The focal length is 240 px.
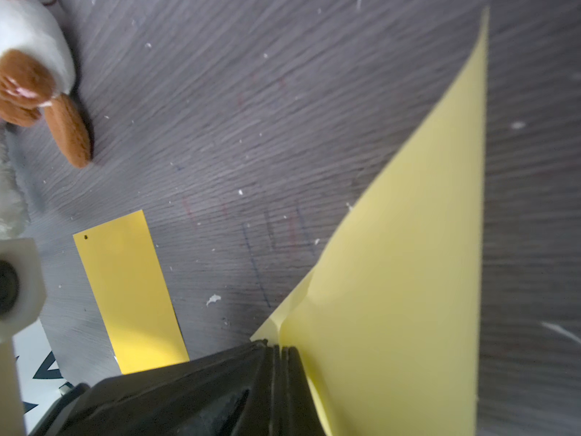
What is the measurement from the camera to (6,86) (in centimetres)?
13.1

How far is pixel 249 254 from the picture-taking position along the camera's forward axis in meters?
0.115

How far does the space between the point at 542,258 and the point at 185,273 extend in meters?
0.155

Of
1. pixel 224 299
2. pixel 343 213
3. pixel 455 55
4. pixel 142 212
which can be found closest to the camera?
pixel 455 55

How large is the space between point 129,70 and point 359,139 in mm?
132

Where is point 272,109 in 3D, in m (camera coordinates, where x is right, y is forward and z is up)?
(-0.007, 0.092, 0.038)

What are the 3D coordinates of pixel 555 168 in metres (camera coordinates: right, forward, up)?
(0.061, 0.058, 0.011)

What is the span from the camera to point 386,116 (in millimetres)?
73

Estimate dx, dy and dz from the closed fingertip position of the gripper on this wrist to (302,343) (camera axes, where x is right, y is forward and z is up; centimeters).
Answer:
(0.6, 1.1, 0.0)

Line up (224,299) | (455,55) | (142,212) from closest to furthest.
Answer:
1. (455,55)
2. (224,299)
3. (142,212)

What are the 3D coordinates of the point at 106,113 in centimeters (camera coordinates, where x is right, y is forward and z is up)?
(-11.7, 15.3, 6.2)

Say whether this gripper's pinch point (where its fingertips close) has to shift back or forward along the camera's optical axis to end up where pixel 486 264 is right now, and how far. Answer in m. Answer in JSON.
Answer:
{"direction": "back", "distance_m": 0.026}

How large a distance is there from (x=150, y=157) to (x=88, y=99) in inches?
2.87

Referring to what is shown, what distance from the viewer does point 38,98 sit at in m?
0.139

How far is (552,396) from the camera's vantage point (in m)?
0.067

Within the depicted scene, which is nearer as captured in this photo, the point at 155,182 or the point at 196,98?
the point at 196,98

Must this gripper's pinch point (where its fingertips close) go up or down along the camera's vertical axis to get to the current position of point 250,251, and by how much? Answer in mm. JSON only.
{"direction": "up", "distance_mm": 36}

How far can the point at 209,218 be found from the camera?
12.4 centimetres

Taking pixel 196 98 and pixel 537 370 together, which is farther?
pixel 196 98

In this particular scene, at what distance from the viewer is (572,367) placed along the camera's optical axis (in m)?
0.064

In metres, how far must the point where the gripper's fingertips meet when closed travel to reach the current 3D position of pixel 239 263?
0.046

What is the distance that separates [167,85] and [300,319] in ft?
0.397

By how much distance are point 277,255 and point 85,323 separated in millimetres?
313

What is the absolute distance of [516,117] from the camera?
0.193 ft

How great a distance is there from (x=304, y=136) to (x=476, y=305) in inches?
2.85

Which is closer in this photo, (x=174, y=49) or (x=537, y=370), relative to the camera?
(x=537, y=370)

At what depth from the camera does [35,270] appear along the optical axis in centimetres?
9.6
